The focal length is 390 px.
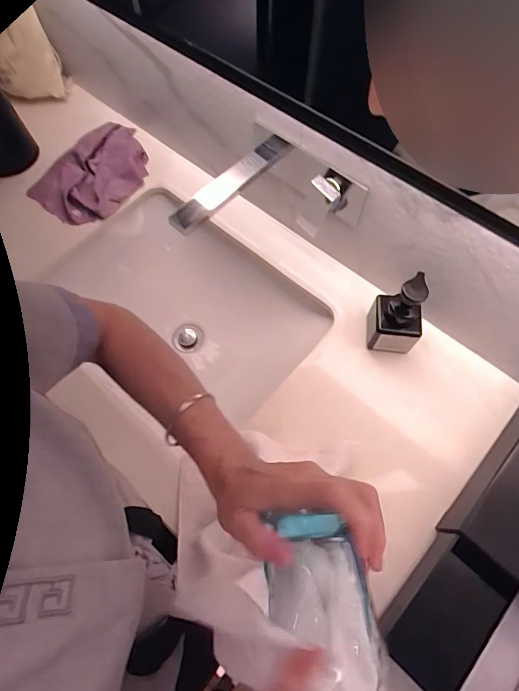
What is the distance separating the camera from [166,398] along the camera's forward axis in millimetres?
371

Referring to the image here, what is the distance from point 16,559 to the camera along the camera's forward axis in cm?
21.3

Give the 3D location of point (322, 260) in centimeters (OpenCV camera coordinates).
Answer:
(11.8, -16.1, 73.8)

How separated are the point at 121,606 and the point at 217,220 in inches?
26.10

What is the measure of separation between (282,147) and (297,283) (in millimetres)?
227

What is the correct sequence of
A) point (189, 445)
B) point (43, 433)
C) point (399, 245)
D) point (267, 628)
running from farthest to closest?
1. point (399, 245)
2. point (189, 445)
3. point (43, 433)
4. point (267, 628)

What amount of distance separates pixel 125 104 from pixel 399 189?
2.129ft

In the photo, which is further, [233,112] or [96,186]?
[96,186]

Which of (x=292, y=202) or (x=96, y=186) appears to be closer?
(x=292, y=202)

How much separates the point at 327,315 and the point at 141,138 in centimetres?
57.9

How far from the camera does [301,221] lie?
70.5 cm

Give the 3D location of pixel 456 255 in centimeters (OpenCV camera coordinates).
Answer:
(26.2, -11.9, 52.2)

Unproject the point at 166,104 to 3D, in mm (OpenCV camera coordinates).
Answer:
(-176, -458, 745)

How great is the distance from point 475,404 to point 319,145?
46.7 centimetres

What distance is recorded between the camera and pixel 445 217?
1.630 feet

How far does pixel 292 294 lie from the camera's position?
2.424ft

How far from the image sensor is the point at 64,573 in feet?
0.769

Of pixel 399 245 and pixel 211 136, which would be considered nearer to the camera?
pixel 399 245

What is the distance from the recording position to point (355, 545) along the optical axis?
0.242m

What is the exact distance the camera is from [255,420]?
59.9 centimetres

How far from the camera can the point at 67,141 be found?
987 millimetres

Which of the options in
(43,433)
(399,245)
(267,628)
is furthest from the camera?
(399,245)

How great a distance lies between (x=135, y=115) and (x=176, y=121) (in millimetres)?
137
